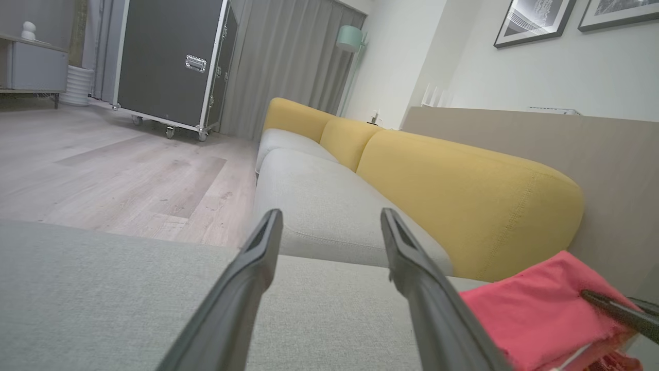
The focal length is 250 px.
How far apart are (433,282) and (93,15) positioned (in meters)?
3.903

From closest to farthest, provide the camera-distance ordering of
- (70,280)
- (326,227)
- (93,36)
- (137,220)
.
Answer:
1. (70,280)
2. (326,227)
3. (137,220)
4. (93,36)

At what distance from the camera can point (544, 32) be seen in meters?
1.239

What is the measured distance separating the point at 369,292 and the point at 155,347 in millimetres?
261

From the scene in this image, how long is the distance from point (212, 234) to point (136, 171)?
741 mm

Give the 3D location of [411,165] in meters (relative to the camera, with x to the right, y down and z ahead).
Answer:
(0.373, -0.142, 1.144)

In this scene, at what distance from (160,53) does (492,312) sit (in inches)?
105.26

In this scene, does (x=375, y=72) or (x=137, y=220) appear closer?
(x=137, y=220)

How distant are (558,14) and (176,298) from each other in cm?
190.5

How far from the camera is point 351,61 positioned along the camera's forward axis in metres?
3.488

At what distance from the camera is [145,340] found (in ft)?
0.653

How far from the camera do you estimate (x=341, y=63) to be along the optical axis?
136.31 inches

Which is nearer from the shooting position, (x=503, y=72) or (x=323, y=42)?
(x=503, y=72)

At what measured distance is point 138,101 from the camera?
2087 mm

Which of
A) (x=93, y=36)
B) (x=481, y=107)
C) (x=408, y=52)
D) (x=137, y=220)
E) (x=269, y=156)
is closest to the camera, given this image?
(x=137, y=220)

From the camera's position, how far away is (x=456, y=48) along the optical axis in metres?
1.803

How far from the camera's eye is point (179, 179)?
1.482 metres

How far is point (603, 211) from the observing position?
2.340ft

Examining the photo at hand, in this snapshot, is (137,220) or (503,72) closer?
(137,220)

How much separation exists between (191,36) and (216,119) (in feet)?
3.181

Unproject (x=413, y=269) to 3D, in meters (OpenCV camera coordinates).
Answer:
(0.026, 0.022, 0.077)

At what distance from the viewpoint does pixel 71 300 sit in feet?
0.695

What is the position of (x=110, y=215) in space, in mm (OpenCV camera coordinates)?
(-852, 71, 950)
